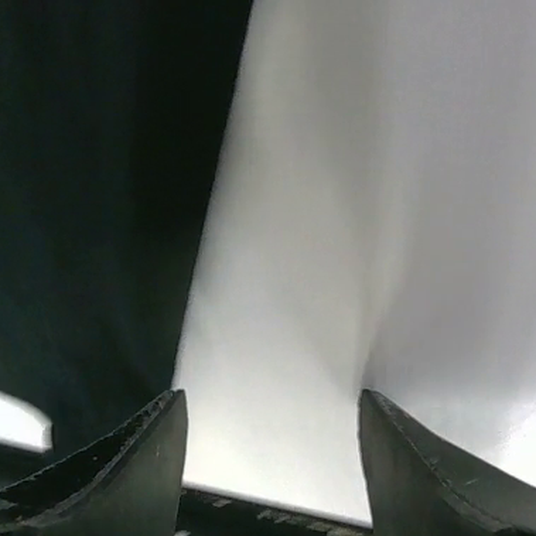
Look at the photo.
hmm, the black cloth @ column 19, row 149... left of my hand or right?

left

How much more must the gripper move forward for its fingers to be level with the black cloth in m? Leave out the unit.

0.072

